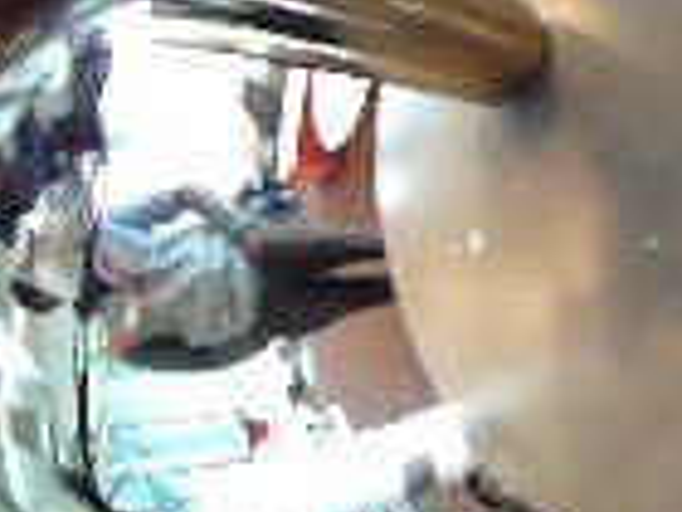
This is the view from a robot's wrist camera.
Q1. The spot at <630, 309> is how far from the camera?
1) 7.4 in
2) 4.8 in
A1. 1

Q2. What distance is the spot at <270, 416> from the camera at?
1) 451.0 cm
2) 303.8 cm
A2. 1

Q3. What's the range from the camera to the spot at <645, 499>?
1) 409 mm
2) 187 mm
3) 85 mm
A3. 2

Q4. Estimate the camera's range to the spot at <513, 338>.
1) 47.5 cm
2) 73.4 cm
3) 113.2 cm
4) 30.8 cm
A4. 4

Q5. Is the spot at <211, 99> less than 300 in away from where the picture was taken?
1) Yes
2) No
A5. 1

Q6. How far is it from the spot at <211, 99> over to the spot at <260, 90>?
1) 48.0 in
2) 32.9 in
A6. 2

